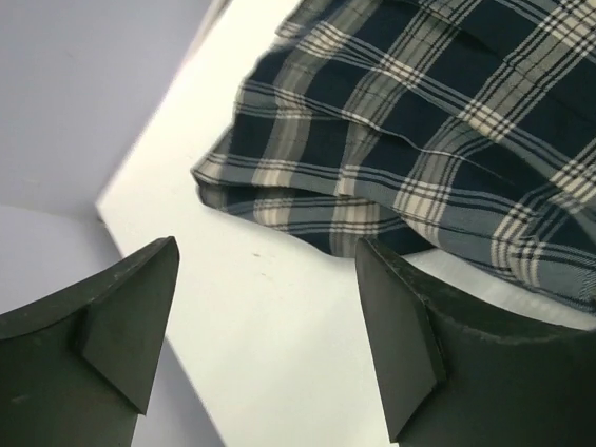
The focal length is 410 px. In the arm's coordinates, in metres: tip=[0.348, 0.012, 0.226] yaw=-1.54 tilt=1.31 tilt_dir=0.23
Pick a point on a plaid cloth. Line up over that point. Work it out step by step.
Plaid cloth: at (427, 107)
Going straight down, the gripper lands at: (441, 299)
Gap right in the picture ≈ 0.019 m, after correcting for the viewing angle (in raw pixels, the point is left of the landing spot)
Gap up in the picture ≈ 0.142 m
Picture right, in the arm's axes = (cos(yaw), sin(yaw)) = (cos(-1.54), sin(-1.54)) = (0.031, -1.000)
Picture up, in the arm's axes = (-sin(yaw), cos(yaw)) = (1.000, 0.031)
Move = gap right × picture right + gap up × picture up = 0.019 × (0.031, -1.000) + 0.142 × (1.000, 0.031) = (0.143, -0.015) m
Target = tip + move = (0.348, 0.012) + (0.143, -0.015) = (0.491, -0.003) m
Length of the move = √(0.143² + (-0.015)²) = 0.144 m
Lined up before the move (within 0.02 m)? 0.144 ≥ 0.02, so no
